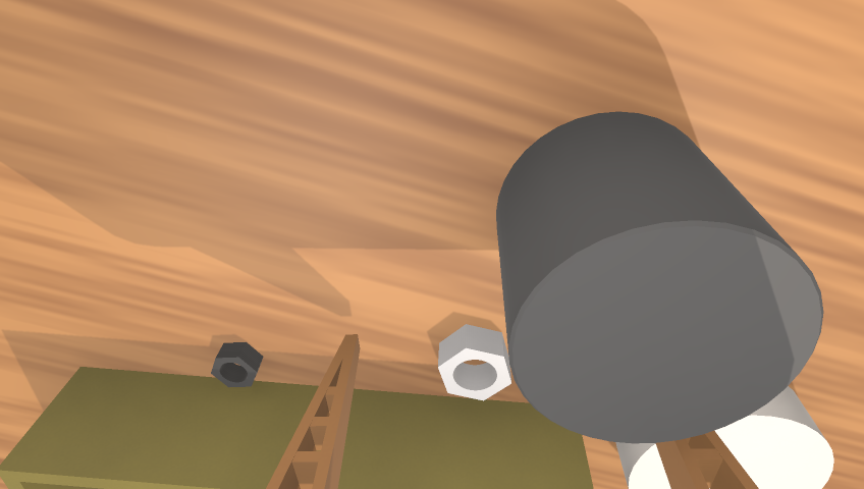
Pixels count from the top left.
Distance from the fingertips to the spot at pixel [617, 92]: 3 inches.
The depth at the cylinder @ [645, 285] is 3 inches.
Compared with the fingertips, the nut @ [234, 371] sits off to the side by 3 inches left.
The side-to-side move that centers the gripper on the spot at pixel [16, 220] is 5 inches left.
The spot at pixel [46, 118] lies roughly 5 inches from the fingertips.
